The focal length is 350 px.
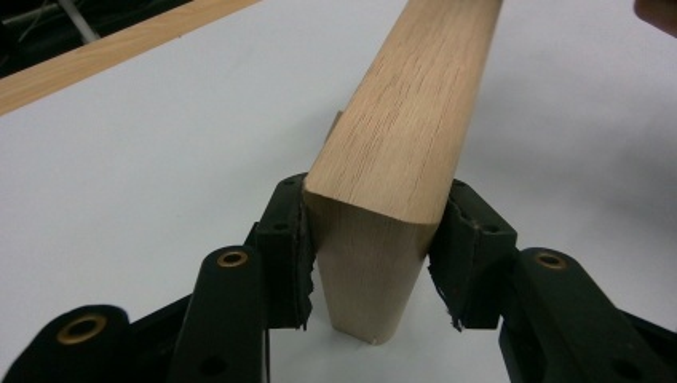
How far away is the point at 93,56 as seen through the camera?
13.90 inches

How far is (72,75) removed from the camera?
0.336m

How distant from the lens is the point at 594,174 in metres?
0.217

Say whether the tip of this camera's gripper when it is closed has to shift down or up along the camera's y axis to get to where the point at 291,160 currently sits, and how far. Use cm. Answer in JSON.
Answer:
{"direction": "up", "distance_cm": 2.9}

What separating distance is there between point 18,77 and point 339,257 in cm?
42.2

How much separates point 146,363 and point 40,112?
1.034ft

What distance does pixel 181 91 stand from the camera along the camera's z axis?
28.3 cm

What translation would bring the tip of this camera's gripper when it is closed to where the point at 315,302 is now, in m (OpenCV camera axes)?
(-0.022, 0.050, 0.067)

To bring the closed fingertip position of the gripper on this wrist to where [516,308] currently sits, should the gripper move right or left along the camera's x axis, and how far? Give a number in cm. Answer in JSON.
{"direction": "right", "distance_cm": 2.6}

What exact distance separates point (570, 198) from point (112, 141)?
0.315 m

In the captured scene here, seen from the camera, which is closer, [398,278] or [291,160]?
[398,278]

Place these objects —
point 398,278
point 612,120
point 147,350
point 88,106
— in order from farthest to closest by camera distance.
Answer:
point 88,106, point 612,120, point 398,278, point 147,350

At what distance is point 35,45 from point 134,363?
6.261 ft

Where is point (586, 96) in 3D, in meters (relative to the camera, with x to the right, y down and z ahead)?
(0.185, -0.071, 0.257)

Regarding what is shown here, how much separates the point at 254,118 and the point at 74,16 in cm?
154.1

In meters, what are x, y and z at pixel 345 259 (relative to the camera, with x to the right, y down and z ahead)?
(0.002, 0.017, 0.087)

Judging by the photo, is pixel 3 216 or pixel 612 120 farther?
pixel 612 120

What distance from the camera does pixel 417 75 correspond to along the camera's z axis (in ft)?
0.288

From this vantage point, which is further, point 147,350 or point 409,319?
point 409,319

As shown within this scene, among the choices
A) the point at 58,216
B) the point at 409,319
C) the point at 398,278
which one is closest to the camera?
the point at 398,278

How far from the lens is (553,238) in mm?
195

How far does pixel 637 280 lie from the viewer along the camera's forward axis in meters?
0.179

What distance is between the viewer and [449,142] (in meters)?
0.076

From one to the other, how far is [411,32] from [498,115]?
0.585 feet

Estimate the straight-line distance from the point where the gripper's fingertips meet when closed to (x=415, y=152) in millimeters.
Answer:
43

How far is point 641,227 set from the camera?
0.642ft

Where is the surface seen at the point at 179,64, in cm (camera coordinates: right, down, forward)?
(-14.0, -11.2, 30.4)
